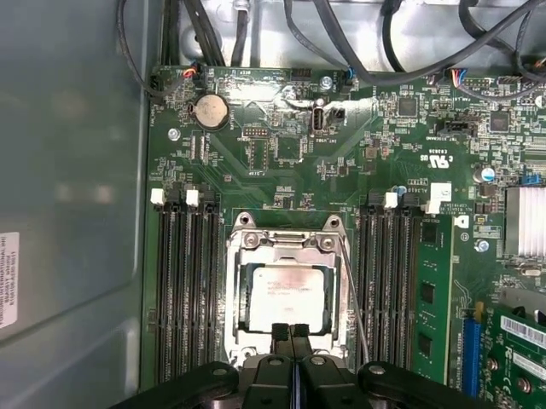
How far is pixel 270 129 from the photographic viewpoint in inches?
8.34

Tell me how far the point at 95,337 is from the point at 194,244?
0.072 metres

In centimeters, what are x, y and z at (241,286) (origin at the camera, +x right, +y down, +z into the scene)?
(-1.8, 4.8, 20.9)

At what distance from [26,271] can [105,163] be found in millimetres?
68

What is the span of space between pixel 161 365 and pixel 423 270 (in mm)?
169

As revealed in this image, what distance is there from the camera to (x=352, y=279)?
0.684 ft

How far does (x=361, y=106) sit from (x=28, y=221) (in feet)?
0.601

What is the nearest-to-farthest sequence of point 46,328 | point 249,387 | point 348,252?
1. point 249,387
2. point 46,328
3. point 348,252

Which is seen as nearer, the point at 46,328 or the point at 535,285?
the point at 46,328

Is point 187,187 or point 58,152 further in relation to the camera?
point 187,187

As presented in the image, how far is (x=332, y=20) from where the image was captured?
15.8cm

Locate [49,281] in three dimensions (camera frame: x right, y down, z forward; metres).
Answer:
(-0.084, 0.028, 0.127)

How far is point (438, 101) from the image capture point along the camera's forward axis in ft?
0.693

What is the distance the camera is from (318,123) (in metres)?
0.199

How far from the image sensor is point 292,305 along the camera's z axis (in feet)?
0.664

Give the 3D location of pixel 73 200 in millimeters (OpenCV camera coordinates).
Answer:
(-83, -3, 141)

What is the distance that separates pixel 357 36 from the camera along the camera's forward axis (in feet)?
0.740

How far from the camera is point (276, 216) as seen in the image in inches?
8.31

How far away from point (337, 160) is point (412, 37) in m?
0.102

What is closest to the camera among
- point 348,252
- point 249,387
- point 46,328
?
point 249,387

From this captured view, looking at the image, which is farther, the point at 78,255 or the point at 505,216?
the point at 505,216

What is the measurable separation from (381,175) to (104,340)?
0.597 feet

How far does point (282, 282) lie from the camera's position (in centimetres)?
20.3
